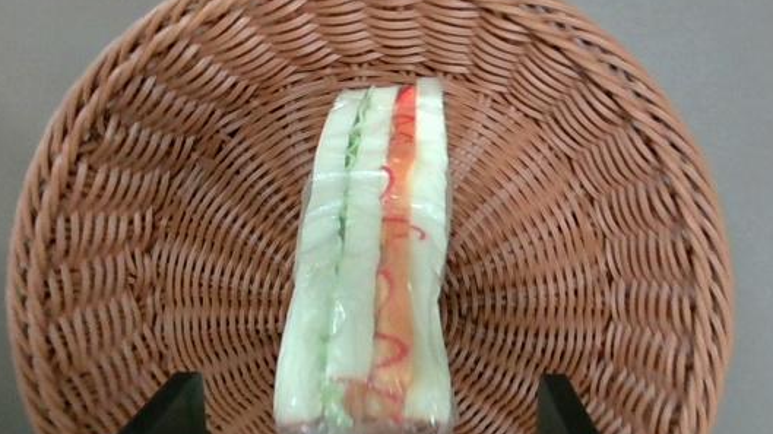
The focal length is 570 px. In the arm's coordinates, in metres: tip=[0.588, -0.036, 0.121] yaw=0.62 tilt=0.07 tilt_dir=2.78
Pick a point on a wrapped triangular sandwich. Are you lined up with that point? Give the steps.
Wrapped triangular sandwich: at (370, 295)
Where the gripper would land: (375, 381)
Error right in the picture ≈ -0.002 m
Error up in the picture ≈ 0.023 m
Picture right, in the arm's axes = (cos(yaw), sin(yaw)) = (cos(0.62), sin(0.62)) = (0.814, 0.581)
Picture up, in the arm's axes = (-sin(yaw), cos(yaw)) = (-0.581, 0.814)
Move = error right * picture right + error up * picture up = -0.002 * (0.814, 0.581) + 0.023 * (-0.581, 0.814) = (-0.015, 0.018) m
Target = tip + move = (0.588, -0.036) + (-0.015, 0.018) = (0.573, -0.018) m
Length of the move = sqrt((-0.015)^2 + 0.018^2) = 0.023 m
Lined up (within 0.02 m)? 0.023 >= 0.02, so no
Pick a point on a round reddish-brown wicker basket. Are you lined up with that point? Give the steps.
Round reddish-brown wicker basket: at (136, 208)
Where the gripper would land: (375, 381)
Error right in the picture ≈ -0.121 m
Error up in the picture ≈ 0.041 m
Picture right, in the arm's axes = (cos(yaw), sin(yaw)) = (cos(0.62), sin(0.62)) = (0.814, 0.581)
Picture up, in the arm's axes = (-sin(yaw), cos(yaw)) = (-0.581, 0.814)
Move = error right * picture right + error up * picture up = -0.121 * (0.814, 0.581) + 0.041 * (-0.581, 0.814) = (-0.122, -0.037) m
Target = tip + move = (0.588, -0.036) + (-0.122, -0.037) = (0.466, -0.073) m
Length of the move = sqrt((-0.122)^2 + (-0.037)^2) = 0.127 m
Lined up (within 0.02 m)? 0.127 >= 0.02, so no
